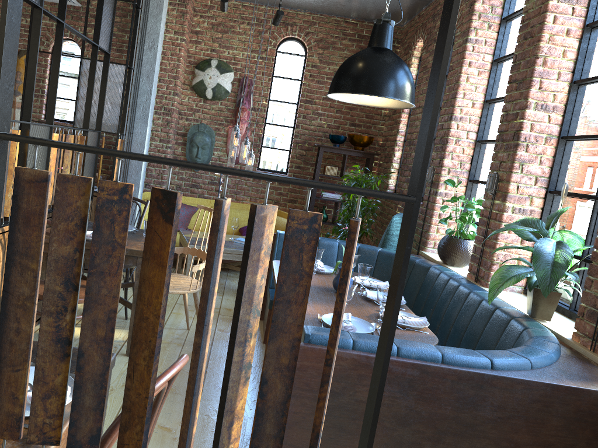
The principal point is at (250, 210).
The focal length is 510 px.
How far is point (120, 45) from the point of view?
6631 mm

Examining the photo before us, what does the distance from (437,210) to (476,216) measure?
489 mm

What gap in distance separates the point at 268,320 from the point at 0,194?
10.7 feet

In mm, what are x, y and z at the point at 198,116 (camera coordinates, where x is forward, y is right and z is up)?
(6726, -673, 1235)

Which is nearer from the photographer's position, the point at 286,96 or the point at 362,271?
the point at 362,271

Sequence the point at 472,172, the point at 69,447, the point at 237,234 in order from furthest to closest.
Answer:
the point at 237,234 > the point at 472,172 > the point at 69,447

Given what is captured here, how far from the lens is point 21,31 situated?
662 cm

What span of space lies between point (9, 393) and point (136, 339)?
9.9 inches

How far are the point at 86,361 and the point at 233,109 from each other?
236 inches

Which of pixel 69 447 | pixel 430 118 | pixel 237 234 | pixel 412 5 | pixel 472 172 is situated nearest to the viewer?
pixel 430 118

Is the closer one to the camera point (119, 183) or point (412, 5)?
point (119, 183)

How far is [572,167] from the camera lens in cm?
312

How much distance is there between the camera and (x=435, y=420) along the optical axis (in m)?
1.93

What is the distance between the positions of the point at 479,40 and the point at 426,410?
3.49 meters

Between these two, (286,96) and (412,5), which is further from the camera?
(286,96)

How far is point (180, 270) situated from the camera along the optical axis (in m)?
5.59

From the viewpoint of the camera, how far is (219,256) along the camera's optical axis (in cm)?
91

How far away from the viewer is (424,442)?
1937mm

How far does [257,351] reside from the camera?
3.83 m

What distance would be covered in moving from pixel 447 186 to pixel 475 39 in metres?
1.26

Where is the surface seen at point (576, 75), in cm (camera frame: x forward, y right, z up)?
(316, 200, 83)

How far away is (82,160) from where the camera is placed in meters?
4.07

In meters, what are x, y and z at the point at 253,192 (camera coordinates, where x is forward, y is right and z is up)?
(6.84, 0.04, 0.25)
